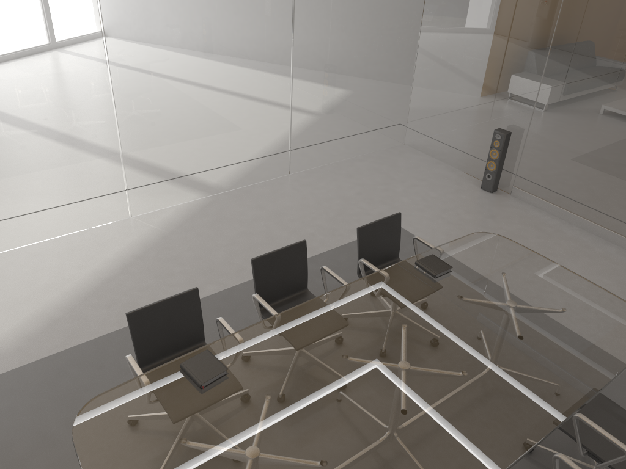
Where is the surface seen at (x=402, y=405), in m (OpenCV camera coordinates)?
(0.42, 0.80, 2.54)

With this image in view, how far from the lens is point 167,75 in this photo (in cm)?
487

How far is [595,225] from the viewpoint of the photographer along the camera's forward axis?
539cm

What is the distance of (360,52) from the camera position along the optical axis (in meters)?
6.11

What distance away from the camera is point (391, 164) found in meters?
6.67

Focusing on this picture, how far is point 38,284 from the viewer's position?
14.2ft

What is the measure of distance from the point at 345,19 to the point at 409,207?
212 centimetres

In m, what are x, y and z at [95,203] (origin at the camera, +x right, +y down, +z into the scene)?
(-2.01, -0.29, 5.01)

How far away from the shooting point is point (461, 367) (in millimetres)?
2767

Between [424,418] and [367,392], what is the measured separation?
0.95 ft

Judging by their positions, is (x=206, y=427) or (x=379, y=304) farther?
(x=379, y=304)

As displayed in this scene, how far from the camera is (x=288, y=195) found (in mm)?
5842

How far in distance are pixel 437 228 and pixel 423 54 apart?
241 centimetres

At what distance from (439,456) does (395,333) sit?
0.78 meters

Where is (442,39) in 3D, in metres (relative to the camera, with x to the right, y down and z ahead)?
(1.50, -2.25, 6.27)

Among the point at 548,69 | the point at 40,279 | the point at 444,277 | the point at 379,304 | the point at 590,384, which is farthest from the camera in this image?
the point at 548,69

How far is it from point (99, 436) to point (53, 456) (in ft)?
3.19

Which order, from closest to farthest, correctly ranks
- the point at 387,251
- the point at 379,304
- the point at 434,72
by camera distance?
the point at 379,304 → the point at 387,251 → the point at 434,72

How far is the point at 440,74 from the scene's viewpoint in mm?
6435

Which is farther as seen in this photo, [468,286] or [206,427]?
[468,286]

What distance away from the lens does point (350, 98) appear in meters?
6.32

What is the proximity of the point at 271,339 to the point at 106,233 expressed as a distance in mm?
2798
